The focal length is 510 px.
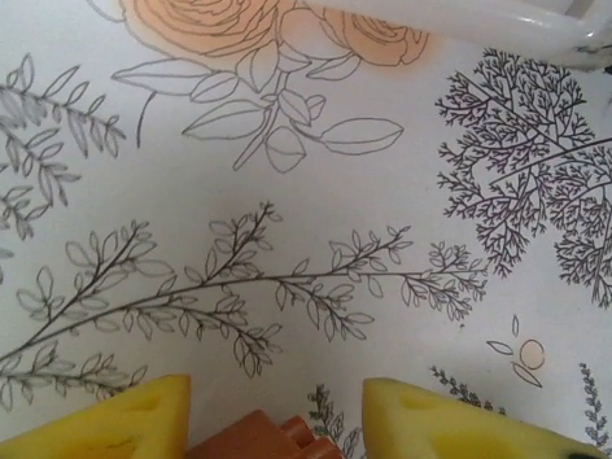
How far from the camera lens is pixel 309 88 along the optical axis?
0.11 metres

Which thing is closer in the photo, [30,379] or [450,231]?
[30,379]

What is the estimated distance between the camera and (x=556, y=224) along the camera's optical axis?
5.21 inches

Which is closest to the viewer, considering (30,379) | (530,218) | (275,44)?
(30,379)

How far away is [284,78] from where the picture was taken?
10.9cm

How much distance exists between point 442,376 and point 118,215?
80mm

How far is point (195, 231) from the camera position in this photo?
101 millimetres

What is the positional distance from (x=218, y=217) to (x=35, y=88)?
4.3 cm

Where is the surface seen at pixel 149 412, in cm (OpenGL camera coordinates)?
(-2.4, -2.8, -7.6)

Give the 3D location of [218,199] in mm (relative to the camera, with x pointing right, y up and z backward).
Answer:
(-18, 6, -103)

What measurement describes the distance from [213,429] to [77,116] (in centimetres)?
6.7

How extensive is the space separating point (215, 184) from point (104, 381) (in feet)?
0.14

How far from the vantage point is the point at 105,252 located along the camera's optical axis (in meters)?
0.10

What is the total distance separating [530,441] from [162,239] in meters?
0.07

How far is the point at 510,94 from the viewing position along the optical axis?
0.13 meters

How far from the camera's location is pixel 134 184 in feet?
0.32

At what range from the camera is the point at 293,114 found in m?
0.11

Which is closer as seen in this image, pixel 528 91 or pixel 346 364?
pixel 346 364

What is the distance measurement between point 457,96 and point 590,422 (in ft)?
0.29

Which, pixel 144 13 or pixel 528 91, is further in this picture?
pixel 528 91

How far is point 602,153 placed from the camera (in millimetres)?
139

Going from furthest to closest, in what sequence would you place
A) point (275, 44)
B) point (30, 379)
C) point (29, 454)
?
point (275, 44)
point (30, 379)
point (29, 454)

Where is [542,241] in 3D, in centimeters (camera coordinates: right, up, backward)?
(5.9, -0.3, -13.0)
